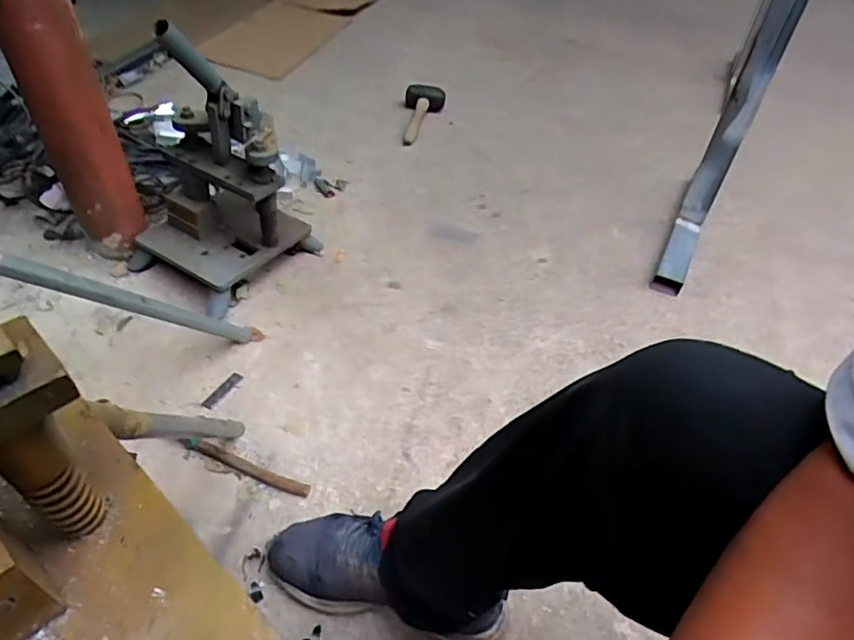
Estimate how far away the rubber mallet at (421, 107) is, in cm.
149.6
